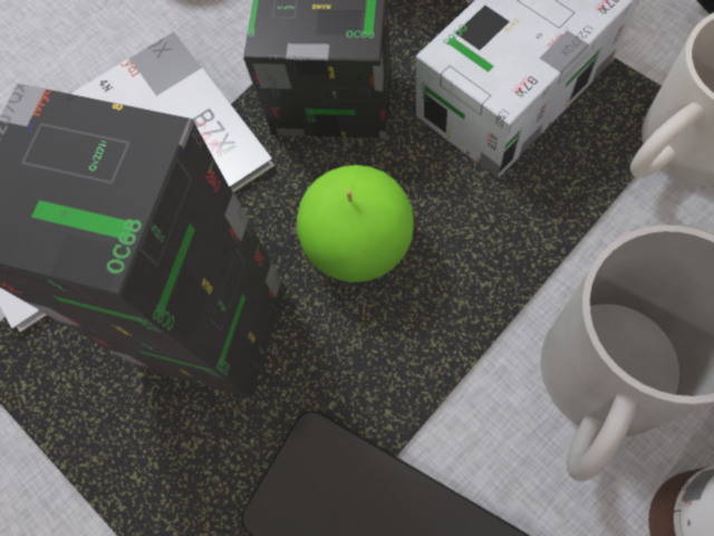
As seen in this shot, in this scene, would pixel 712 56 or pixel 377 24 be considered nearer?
pixel 377 24

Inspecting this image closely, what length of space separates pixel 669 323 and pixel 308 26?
10.41 inches

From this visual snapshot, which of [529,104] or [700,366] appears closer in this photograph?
[700,366]

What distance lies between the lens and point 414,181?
0.451m

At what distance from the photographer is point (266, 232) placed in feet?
1.467

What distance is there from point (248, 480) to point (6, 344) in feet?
0.586

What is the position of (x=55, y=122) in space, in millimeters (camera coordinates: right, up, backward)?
(-111, 53, -255)

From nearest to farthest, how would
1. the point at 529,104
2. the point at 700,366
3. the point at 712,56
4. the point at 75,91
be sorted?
the point at 700,366
the point at 529,104
the point at 712,56
the point at 75,91

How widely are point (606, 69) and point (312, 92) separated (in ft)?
0.664

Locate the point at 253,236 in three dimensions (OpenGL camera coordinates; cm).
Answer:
(-5.2, 1.6, -34.8)

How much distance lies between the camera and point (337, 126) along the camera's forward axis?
45.4 centimetres

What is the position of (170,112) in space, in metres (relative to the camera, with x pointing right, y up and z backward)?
(-0.127, 0.106, -0.474)

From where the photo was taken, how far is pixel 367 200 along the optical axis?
380 millimetres

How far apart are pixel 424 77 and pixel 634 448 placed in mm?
245

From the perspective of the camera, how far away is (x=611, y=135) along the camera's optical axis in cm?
45.1

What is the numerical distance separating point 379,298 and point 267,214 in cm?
9.3

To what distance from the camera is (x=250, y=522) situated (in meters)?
0.378

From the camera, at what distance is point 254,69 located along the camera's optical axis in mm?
404

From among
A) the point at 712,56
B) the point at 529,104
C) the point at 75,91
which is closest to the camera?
the point at 529,104

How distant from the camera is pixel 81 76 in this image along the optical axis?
1.660ft

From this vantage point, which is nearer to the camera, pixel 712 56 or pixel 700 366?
pixel 700 366

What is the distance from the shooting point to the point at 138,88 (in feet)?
1.584

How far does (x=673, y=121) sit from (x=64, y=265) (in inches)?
12.29
